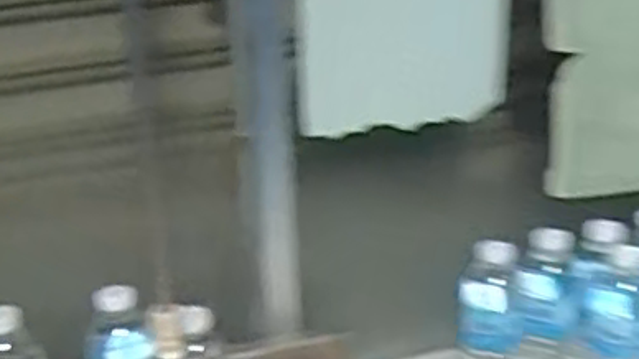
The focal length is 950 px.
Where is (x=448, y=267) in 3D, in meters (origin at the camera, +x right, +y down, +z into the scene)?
(0.156, 0.108, 1.173)

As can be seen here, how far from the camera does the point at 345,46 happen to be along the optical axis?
89.1cm

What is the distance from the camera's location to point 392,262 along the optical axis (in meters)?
1.149

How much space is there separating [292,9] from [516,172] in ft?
1.426

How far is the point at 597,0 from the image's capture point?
37.84 inches

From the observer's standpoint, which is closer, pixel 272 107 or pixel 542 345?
pixel 272 107

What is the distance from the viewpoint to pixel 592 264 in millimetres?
974

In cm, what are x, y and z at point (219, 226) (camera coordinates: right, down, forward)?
(-10.3, 4.8, 97.3)

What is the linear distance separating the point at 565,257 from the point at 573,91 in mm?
165

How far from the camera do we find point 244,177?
0.907 metres

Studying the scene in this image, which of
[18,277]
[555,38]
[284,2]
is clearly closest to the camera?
[284,2]

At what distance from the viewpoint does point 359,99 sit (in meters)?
0.912

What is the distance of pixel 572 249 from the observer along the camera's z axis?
0.975m

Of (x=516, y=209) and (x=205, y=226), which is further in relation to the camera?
(x=516, y=209)

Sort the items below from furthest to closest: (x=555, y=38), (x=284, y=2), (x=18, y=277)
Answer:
1. (x=18, y=277)
2. (x=555, y=38)
3. (x=284, y=2)

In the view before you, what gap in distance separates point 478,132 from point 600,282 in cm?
25.2

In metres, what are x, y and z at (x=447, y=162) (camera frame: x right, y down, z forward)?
(0.150, -0.020, 1.151)

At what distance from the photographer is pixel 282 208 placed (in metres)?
0.901

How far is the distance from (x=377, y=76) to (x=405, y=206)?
10.60 inches

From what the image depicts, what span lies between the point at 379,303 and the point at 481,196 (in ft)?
0.589

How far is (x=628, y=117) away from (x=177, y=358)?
0.533m

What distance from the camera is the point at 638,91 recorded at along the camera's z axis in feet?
3.315
